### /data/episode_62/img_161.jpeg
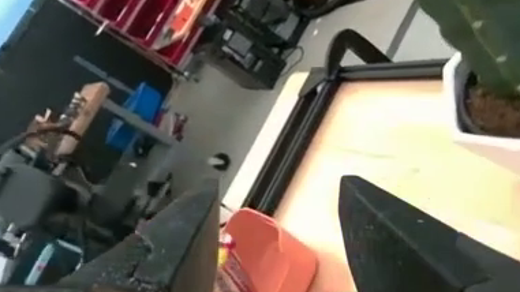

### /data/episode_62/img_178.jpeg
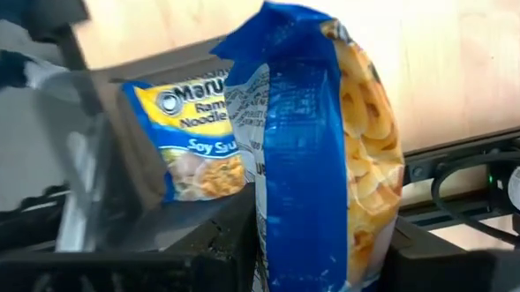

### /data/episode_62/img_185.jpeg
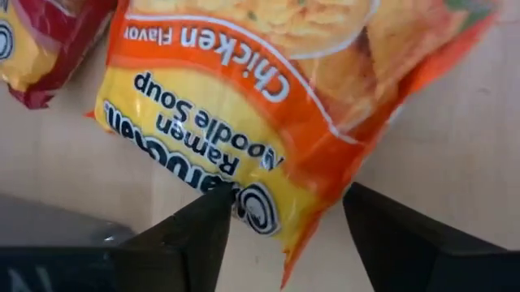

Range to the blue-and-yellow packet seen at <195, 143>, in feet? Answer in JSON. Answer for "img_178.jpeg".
{"estimate_ft": 0.8}
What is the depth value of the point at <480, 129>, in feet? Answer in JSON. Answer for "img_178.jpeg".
{"estimate_ft": 0.9}
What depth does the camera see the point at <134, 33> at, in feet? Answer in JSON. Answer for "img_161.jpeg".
{"estimate_ft": 13.5}
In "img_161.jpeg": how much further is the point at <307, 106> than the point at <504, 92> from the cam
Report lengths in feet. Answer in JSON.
{"estimate_ft": 1.5}
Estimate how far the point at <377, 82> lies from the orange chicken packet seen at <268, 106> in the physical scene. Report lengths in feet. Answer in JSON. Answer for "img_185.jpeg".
{"estimate_ft": 0.1}
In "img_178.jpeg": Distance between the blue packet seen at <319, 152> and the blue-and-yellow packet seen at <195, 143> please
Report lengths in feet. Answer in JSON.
{"estimate_ft": 0.7}
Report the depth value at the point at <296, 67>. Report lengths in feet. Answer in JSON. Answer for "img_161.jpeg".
{"estimate_ft": 9.5}
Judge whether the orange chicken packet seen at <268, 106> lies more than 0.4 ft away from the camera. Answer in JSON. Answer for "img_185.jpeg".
{"estimate": false}
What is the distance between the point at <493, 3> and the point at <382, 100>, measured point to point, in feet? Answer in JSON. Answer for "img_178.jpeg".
{"estimate_ft": 0.9}
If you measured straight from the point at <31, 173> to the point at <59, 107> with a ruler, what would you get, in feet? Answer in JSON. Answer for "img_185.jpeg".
{"estimate_ft": 0.2}
